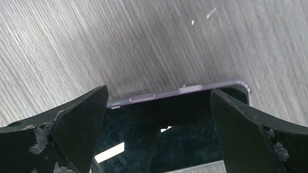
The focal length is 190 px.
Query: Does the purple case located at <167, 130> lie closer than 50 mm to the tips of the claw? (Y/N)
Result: Y.
